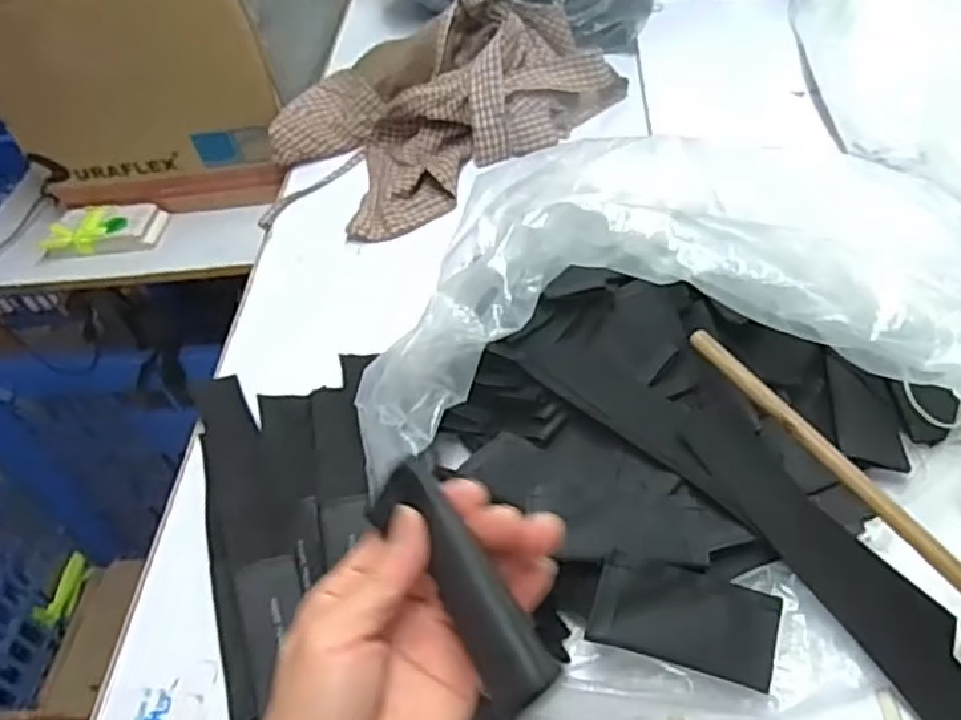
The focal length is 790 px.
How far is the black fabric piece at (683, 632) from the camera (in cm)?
44.0
